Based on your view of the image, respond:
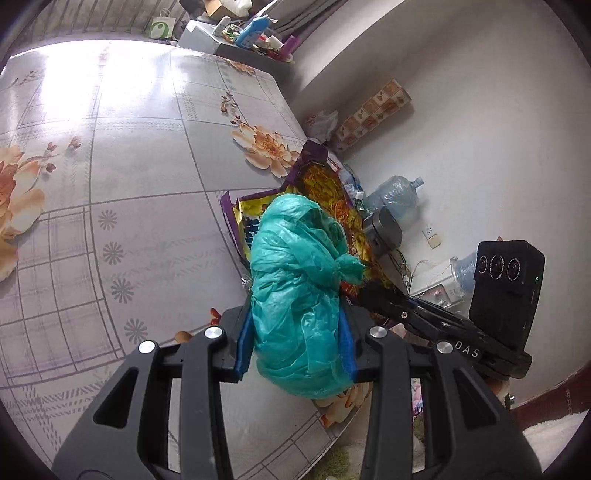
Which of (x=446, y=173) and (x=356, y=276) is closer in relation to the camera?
(x=356, y=276)

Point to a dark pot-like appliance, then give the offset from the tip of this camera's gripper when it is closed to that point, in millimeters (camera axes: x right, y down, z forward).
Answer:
(386, 231), offset (497, -54, 1070)

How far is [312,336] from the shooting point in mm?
85

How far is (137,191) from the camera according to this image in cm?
13.5

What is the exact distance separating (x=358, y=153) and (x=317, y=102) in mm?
557

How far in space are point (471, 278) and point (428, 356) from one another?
1.611m

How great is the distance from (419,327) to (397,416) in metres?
0.113

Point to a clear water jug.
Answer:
[397,196]

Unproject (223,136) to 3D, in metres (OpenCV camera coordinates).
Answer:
(-0.084, -0.111, 0.229)

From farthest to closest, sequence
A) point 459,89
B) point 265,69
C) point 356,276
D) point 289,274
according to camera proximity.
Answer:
point 459,89
point 265,69
point 356,276
point 289,274

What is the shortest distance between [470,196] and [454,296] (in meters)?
0.717

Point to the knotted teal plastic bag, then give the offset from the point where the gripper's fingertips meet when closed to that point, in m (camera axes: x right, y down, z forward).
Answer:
(299, 295), offset (0.001, -0.010, -0.041)

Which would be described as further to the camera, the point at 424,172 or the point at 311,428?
the point at 424,172

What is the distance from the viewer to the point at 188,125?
7.91 inches

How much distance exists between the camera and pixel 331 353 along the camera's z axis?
8.5 centimetres

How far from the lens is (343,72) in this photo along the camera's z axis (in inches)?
45.54

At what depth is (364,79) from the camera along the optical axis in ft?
4.258

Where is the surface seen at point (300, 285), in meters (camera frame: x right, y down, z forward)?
(0.001, 0.021, 0.091)

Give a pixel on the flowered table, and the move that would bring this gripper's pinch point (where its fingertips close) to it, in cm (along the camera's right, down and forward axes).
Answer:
(129,166), offset (-13.2, -8.9, 0.7)

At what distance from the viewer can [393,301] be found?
15.8 centimetres

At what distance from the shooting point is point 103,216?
0.109 meters
